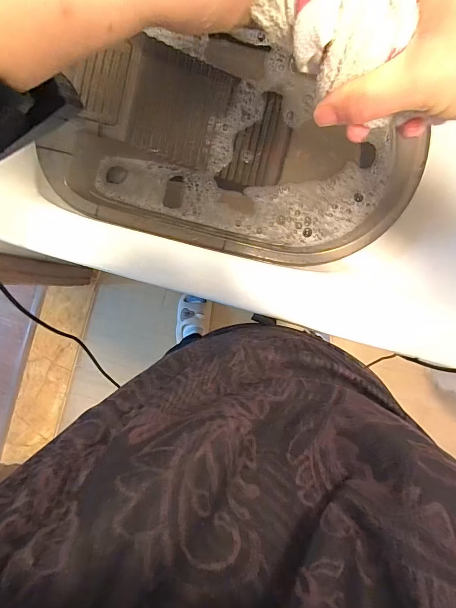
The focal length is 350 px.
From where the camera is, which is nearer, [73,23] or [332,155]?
[73,23]

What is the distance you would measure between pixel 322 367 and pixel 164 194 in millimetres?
330

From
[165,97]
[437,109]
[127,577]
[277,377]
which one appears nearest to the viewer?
[127,577]

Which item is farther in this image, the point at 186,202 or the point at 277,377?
the point at 186,202

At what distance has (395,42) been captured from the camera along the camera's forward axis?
175 mm

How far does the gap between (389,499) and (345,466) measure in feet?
0.118

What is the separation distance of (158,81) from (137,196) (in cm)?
14.8

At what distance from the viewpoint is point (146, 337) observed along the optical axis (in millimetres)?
1345

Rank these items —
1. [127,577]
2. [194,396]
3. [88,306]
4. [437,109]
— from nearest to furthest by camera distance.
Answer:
[127,577] → [437,109] → [194,396] → [88,306]

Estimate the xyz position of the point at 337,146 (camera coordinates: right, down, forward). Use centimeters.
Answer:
(14.8, -21.3, 47.4)

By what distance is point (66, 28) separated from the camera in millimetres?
121

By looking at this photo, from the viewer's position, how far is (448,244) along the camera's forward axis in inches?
18.18

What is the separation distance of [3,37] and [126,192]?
38.4 cm

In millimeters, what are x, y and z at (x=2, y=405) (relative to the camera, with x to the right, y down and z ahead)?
(-842, 377, 1305)

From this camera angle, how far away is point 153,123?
46.2 cm

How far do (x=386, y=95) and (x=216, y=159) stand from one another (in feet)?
1.100

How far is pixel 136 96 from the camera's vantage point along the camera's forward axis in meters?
0.450

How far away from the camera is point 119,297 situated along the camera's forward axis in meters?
1.306

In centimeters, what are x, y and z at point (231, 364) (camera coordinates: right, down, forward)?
(0.3, 4.5, 25.6)

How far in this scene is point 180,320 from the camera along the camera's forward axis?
1.224 m

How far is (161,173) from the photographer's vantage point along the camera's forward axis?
0.480 metres

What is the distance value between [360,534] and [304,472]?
0.047 meters

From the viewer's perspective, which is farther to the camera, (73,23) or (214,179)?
(214,179)
